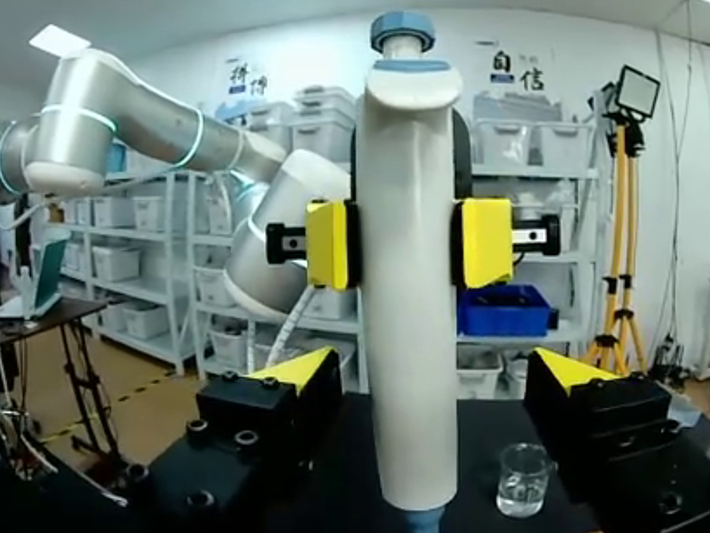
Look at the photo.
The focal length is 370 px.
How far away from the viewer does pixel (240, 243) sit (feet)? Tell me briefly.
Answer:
I'd estimate 1.2 ft.
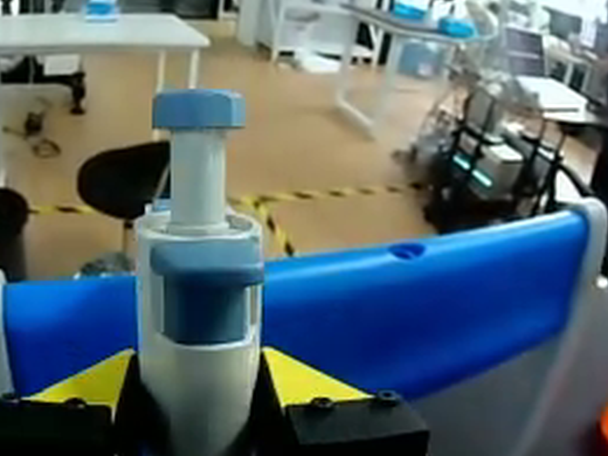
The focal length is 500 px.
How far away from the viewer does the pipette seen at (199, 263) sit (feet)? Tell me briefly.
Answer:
I'd estimate 0.3 ft.
